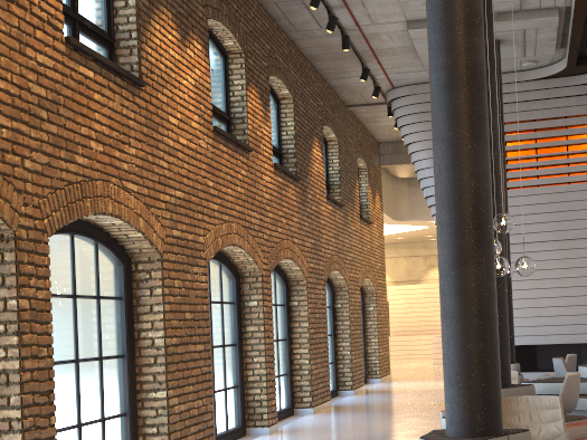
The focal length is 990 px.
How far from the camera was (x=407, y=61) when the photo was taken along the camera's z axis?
58.9ft

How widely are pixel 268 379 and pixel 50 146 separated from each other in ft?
21.5

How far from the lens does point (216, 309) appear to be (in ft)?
41.8

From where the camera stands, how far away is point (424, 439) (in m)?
6.20

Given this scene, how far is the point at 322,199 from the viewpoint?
18082 millimetres

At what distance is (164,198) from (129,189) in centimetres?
89

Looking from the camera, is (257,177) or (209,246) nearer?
(209,246)

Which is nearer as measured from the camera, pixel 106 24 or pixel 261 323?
pixel 106 24

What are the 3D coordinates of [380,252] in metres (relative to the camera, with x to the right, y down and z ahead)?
(2.22, 0.84, 25.00)

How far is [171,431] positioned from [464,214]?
4.76 m

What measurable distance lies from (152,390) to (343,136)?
1166 cm

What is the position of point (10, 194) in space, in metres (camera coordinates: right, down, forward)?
(-1.98, -0.17, 7.15)

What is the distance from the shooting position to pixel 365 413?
15727 mm

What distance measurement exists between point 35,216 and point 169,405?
3.08 meters

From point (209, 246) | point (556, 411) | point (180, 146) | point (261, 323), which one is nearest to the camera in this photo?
point (556, 411)

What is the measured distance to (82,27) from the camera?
30.1 ft

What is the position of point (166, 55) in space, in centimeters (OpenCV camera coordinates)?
(-131, -169, 1052)

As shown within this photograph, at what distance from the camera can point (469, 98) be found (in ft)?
20.9

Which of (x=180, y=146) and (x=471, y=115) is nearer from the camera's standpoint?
(x=471, y=115)

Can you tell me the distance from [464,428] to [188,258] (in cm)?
513

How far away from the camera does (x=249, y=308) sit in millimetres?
13596

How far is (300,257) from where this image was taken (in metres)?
16.0

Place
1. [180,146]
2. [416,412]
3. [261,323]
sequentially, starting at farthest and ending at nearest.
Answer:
1. [416,412]
2. [261,323]
3. [180,146]
